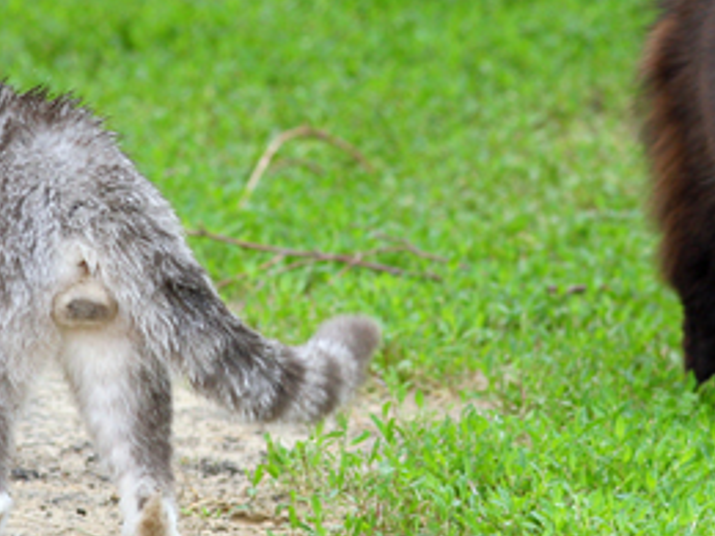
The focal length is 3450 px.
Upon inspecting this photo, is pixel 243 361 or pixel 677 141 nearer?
pixel 243 361

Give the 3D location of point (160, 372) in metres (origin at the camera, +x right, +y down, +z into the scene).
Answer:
(-0.42, 0.22, 7.38)

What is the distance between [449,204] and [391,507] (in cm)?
529

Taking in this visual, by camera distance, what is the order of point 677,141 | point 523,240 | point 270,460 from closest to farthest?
point 270,460, point 677,141, point 523,240

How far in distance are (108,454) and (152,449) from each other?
0.10 meters

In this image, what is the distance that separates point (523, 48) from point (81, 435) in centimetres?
708

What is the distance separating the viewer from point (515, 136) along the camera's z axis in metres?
15.1

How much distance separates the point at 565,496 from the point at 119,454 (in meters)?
1.39

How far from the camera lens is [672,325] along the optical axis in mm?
11633

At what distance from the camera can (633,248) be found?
1297cm

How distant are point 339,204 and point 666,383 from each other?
9.36 feet

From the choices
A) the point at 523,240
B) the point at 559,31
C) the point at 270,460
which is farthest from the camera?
the point at 559,31

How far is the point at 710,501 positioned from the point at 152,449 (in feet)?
4.79

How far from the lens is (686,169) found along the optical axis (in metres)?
10.8

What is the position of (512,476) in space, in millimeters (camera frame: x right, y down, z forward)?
(376, 506, 8369)

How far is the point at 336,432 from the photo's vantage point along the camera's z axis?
354 inches

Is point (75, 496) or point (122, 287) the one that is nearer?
point (122, 287)

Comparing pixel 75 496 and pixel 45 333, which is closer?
pixel 45 333

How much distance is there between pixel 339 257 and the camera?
39.4 ft

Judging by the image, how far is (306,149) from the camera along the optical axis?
14.6 meters

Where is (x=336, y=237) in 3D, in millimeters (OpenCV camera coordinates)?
(-74, -109, 12446)

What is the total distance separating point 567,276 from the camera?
12233 millimetres

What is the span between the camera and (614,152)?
49.1 ft
